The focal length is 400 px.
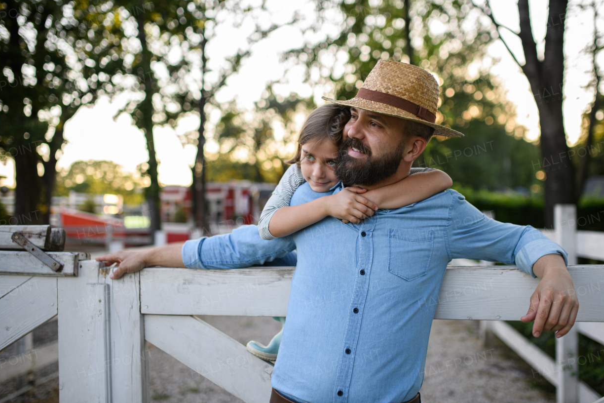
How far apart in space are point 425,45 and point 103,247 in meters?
14.2

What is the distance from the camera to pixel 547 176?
5320 mm

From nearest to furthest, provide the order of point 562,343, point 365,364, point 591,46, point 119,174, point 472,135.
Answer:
point 365,364 → point 562,343 → point 591,46 → point 472,135 → point 119,174

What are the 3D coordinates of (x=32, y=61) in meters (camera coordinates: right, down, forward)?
(-4.97, -2.57, 7.29)

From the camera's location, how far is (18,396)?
382cm

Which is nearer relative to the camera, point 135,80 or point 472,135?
point 135,80

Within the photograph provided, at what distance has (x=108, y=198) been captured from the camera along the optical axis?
3421 centimetres

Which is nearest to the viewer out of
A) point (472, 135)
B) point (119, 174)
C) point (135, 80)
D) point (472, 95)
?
point (135, 80)

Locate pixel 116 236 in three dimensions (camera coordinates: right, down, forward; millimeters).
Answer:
(-7936, 1512, 16981)

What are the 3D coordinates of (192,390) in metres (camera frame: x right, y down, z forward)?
(-1.15, 2.00, 4.19)

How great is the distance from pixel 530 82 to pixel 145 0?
7.66 m

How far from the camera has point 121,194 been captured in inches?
2694

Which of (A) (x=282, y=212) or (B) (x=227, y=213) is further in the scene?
(B) (x=227, y=213)

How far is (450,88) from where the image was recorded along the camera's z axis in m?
12.9

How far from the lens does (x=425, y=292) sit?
1.46 metres

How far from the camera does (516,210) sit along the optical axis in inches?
490

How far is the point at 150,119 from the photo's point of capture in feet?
28.4

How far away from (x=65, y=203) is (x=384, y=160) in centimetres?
3125

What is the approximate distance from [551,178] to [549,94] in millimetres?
1084

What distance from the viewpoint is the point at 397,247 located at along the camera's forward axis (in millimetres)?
1455

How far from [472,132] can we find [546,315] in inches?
1039

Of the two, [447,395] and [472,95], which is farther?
[472,95]

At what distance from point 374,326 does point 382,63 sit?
105cm
